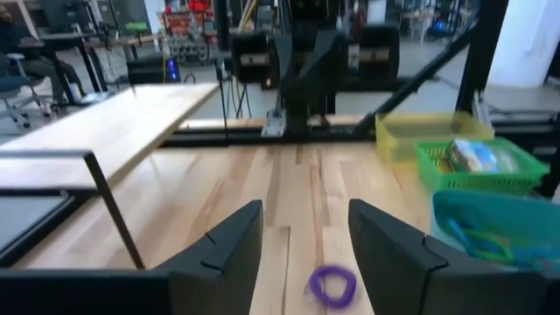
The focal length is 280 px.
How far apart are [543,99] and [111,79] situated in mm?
5337

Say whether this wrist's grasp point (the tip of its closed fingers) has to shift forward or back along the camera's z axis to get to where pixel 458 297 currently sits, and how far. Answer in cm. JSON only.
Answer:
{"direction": "back", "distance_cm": 5.8}

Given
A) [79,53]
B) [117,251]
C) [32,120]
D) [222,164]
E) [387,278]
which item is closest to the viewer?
[387,278]

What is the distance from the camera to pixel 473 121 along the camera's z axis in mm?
545

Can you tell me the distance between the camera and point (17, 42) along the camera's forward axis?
10.700ft

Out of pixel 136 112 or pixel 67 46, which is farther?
pixel 67 46

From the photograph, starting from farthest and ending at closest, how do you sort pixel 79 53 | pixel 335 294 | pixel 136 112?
pixel 79 53 → pixel 136 112 → pixel 335 294

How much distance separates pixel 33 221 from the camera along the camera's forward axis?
41.9cm

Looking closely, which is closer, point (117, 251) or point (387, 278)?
point (387, 278)

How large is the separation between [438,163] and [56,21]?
4.553 metres

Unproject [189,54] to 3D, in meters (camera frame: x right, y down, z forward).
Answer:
(-1.465, -1.659, 4.437)

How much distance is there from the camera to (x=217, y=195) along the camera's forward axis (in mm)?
484

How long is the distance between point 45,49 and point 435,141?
4.473m

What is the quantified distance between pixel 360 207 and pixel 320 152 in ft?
1.673

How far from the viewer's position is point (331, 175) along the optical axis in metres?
0.522

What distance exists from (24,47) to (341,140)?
432.7 cm

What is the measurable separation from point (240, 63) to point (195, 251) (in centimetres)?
30.7

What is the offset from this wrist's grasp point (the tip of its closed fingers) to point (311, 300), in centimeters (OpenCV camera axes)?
(2.0, 13.0, 19.0)

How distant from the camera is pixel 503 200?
1.115 feet

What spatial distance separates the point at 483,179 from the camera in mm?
397

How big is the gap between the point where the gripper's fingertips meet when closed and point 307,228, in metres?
0.300

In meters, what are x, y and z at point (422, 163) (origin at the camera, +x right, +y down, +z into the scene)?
(0.234, 0.005, 0.473)

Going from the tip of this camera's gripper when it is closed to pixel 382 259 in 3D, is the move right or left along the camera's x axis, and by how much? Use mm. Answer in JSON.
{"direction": "right", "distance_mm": 18}

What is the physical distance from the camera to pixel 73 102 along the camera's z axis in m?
3.565

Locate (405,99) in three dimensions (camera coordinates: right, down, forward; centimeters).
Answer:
(25.5, -12.6, 58.5)

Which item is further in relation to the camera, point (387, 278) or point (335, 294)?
point (335, 294)

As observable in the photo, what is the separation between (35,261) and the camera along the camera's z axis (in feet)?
1.214
